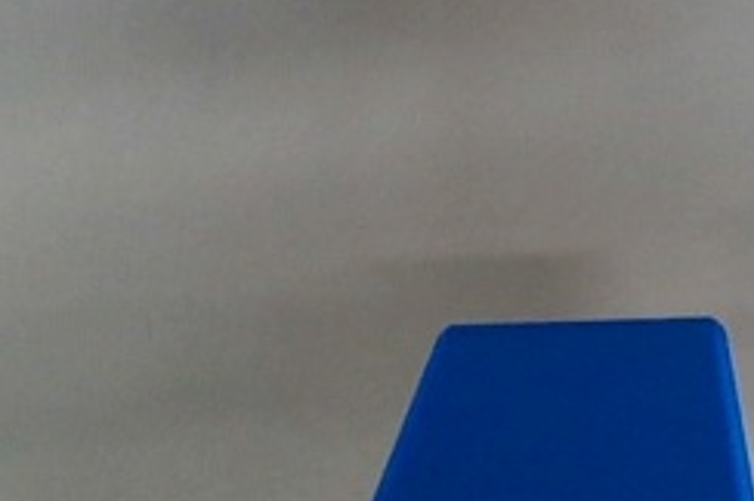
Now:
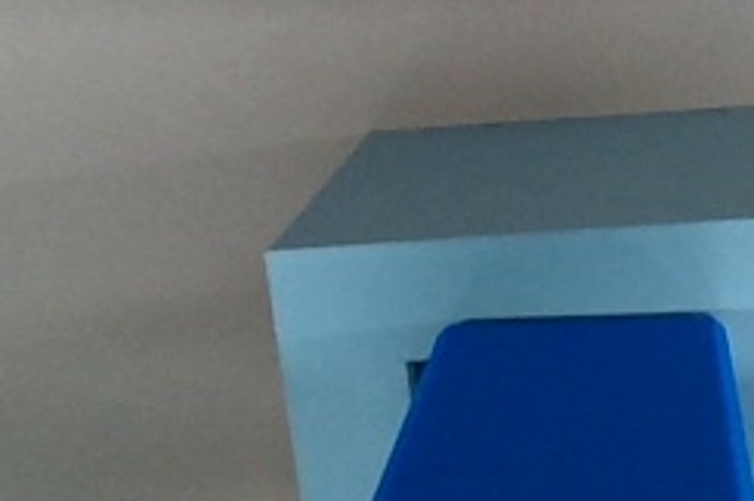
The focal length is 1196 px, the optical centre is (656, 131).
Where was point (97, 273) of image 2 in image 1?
out of view
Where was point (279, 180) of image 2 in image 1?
out of view
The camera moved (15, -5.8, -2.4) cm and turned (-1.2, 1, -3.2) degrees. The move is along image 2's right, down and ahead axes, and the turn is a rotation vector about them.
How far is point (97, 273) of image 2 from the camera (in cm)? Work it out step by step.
Same point in image 1: out of view, so can't triangulate
Depth by eye: about 26.7 cm
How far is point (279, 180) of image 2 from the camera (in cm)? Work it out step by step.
Same point in image 1: out of view, so can't triangulate
Depth by eye: about 26.3 cm
